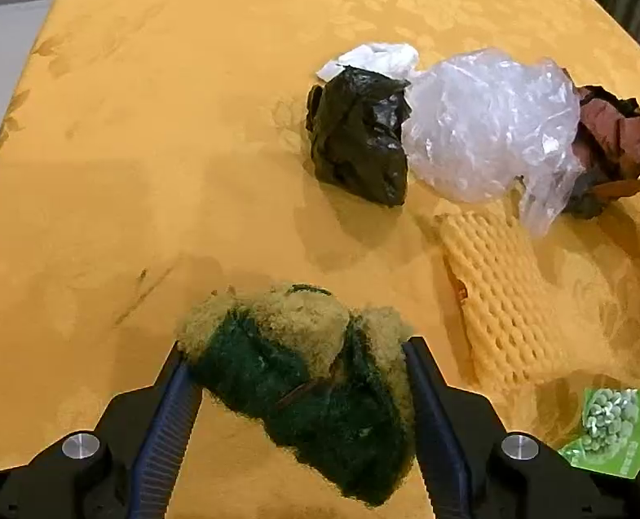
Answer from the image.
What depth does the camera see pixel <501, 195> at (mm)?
230 millimetres.
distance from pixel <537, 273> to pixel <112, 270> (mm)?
180 millimetres.
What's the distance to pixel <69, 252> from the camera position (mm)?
190 millimetres.
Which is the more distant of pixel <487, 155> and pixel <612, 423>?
Pixel <487, 155>.
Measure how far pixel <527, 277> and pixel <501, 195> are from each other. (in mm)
47 millimetres.
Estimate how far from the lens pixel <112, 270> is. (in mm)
189 millimetres.
